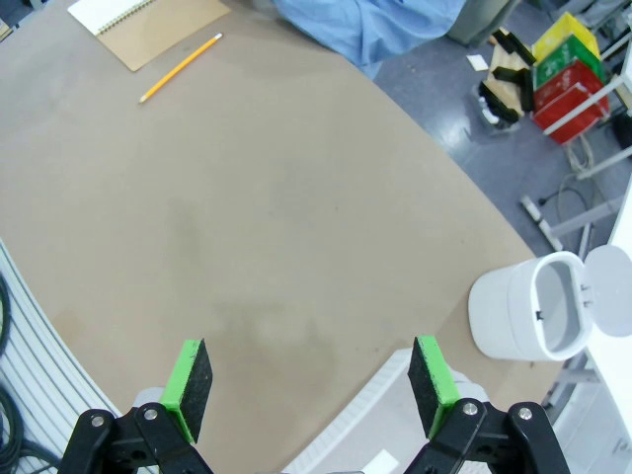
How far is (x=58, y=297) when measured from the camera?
38.0 cm

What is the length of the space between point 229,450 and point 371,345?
22.7cm

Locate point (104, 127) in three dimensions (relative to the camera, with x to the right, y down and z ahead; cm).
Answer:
(-30.8, -17.1, 43.9)

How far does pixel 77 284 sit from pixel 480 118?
76.78 inches

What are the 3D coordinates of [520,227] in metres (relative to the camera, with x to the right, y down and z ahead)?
(1.051, -0.093, 1.634)

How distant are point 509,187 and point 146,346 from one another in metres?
1.81

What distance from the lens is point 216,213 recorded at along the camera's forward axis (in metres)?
0.45

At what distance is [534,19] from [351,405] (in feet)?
10.79

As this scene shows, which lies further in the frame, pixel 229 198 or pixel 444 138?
pixel 444 138

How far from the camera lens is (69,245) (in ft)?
1.30

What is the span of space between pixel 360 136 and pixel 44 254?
18.98 inches

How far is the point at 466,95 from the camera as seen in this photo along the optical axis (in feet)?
5.73

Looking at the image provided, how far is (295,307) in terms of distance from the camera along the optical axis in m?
0.44

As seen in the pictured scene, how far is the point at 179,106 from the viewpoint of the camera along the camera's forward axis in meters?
0.47

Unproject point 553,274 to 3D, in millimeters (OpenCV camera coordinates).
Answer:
(330, 39, 422)

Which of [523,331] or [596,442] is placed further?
[596,442]

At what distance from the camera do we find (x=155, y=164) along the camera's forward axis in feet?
1.46

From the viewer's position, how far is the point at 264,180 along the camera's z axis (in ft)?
1.54

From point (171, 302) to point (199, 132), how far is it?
23.3 cm

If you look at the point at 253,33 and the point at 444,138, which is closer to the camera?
the point at 253,33

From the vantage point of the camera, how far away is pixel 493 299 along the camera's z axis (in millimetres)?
429

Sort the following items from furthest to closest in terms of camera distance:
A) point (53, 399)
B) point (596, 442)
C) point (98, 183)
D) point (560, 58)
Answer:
point (560, 58), point (596, 442), point (53, 399), point (98, 183)

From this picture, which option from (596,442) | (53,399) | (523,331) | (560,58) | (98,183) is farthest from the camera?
(560,58)
